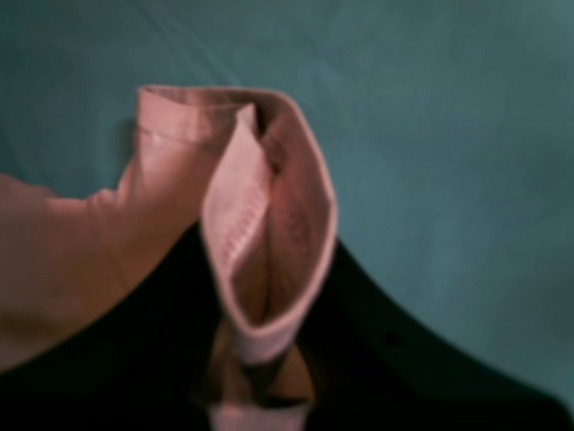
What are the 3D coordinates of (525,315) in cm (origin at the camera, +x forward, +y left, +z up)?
(13.1, -9.0, -3.8)

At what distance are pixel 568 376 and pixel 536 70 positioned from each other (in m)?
0.118

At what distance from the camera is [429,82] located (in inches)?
5.81

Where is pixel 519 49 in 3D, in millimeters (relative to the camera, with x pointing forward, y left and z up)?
(142, -95, 68)

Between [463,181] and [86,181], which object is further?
[86,181]

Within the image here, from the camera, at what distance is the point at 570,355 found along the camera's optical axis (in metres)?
0.127

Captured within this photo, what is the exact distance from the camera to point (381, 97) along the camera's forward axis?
0.152 m

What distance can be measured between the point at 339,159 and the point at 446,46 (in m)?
0.067

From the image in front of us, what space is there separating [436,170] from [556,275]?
5.8cm

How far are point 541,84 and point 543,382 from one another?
0.115 m

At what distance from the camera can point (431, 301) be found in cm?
13.9

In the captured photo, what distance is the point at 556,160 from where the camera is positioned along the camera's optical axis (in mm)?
133

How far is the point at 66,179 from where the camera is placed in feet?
0.662

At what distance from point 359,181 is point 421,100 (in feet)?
0.143

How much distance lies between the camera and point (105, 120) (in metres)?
0.198

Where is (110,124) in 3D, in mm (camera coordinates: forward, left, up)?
(197, 111, 57)

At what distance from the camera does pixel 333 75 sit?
158 millimetres

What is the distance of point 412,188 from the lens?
0.474 ft

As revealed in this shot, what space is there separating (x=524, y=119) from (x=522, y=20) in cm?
4.4

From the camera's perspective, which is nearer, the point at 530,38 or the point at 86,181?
the point at 530,38
